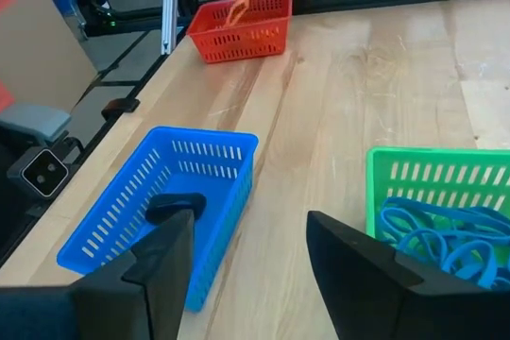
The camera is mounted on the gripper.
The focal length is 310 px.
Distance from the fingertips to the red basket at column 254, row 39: 0.386 m.
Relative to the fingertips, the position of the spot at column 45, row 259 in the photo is lower.
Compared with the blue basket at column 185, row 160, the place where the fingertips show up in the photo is lower.
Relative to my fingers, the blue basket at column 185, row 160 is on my left.
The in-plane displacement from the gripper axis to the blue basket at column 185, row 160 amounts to 0.049 m to the left and 0.046 m down.
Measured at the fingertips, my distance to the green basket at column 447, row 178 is 0.187 m.
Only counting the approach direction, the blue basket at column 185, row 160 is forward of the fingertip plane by 0.201 m.
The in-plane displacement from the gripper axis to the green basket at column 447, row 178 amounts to 0.151 m to the right and 0.027 m down.
